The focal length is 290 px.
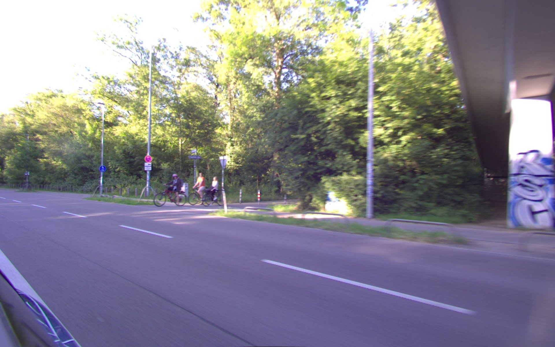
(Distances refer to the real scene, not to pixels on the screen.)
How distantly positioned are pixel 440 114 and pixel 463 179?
613 cm

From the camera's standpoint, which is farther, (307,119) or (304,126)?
(304,126)

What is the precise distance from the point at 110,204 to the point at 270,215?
1062 centimetres

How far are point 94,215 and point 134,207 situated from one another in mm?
3358

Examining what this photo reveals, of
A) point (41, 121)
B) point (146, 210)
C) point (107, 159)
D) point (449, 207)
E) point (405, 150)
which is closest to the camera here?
point (449, 207)

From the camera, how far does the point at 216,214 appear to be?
11.0m

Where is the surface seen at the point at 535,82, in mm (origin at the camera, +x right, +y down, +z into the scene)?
(7625, -2544, 8386)

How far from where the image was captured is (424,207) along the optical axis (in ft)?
37.0

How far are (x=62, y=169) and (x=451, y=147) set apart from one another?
47.7 metres

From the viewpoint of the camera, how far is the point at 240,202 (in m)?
19.2

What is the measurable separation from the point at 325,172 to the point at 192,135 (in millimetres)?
15788

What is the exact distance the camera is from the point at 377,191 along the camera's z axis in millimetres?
10953

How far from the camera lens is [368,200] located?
1114 centimetres

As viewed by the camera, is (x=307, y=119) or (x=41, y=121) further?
(x=41, y=121)

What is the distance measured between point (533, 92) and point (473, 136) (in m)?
9.19

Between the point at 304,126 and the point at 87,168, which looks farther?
the point at 87,168

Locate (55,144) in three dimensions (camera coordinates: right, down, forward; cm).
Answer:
(-3028, -382, 4017)

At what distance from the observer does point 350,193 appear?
11.9 metres

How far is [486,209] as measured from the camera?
1190 centimetres

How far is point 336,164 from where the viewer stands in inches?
519

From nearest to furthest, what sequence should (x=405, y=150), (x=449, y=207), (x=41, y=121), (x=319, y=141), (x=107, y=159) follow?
(x=449, y=207) → (x=405, y=150) → (x=319, y=141) → (x=107, y=159) → (x=41, y=121)

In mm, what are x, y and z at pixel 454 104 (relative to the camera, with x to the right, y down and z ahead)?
(9376, -3412, 14884)

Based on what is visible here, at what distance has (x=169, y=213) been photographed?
12.1 meters
